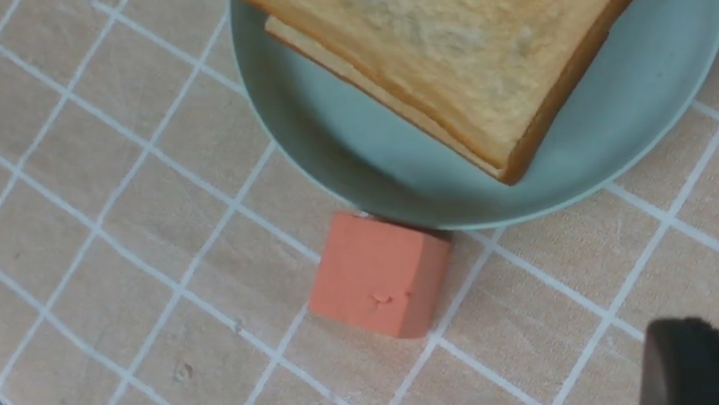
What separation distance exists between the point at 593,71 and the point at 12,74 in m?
0.252

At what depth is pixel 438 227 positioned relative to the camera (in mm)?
310

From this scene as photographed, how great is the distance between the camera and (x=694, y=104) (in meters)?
0.307

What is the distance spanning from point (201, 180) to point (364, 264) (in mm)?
96

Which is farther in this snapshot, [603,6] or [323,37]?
[323,37]

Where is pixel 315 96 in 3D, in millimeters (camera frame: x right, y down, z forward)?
(-17, -42, 354)

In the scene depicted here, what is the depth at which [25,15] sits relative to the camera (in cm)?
40.9

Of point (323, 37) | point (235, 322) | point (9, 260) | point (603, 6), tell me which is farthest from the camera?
point (9, 260)

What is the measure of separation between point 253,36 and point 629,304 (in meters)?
0.174

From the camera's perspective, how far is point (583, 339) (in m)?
0.309

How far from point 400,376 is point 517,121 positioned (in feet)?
0.351

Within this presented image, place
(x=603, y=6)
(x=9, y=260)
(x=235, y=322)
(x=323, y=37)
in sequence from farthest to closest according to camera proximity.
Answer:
1. (x=9, y=260)
2. (x=235, y=322)
3. (x=323, y=37)
4. (x=603, y=6)

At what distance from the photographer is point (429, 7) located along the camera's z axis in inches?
11.66

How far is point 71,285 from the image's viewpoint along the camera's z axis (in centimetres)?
38.0

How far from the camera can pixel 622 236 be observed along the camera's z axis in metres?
0.309

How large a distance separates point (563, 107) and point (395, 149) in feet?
0.212

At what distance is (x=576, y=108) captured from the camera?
0.319 metres

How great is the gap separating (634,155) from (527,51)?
2.02 inches

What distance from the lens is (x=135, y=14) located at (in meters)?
0.390

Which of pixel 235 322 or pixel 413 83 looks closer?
pixel 413 83

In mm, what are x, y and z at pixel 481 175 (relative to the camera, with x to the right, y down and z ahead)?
(45, -10, 326)

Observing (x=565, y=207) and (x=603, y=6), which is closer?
(x=603, y=6)

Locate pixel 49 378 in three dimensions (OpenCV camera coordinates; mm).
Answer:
(-124, 70, 376)
